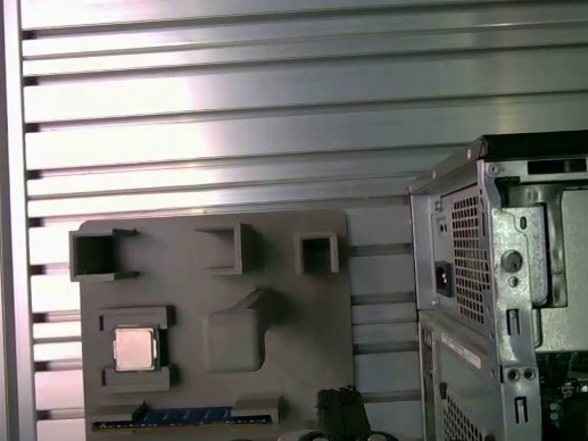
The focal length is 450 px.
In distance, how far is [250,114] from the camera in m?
0.380

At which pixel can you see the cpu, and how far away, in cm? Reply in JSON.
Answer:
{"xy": [138, 348], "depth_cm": 35.4}

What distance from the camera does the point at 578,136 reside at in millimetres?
195

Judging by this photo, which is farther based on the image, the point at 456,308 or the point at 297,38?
the point at 297,38

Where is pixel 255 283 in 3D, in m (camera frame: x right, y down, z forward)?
(-0.031, 0.051, 0.365)

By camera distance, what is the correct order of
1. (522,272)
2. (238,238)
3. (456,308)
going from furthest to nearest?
(238,238)
(456,308)
(522,272)

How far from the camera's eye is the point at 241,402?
352mm

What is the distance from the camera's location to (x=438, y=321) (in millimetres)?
308

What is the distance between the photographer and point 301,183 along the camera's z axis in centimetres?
37.4

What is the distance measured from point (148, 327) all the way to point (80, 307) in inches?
2.71

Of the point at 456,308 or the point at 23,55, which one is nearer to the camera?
the point at 456,308

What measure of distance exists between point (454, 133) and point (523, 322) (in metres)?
0.215

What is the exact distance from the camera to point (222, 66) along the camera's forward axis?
38.3 centimetres

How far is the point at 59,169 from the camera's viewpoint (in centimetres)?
38.8

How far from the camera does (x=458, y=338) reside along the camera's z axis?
0.837ft

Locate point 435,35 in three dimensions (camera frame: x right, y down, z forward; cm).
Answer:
(11.9, -15.6, 37.5)

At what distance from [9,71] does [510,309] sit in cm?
42.5

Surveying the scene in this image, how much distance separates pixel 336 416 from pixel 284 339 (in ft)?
0.761
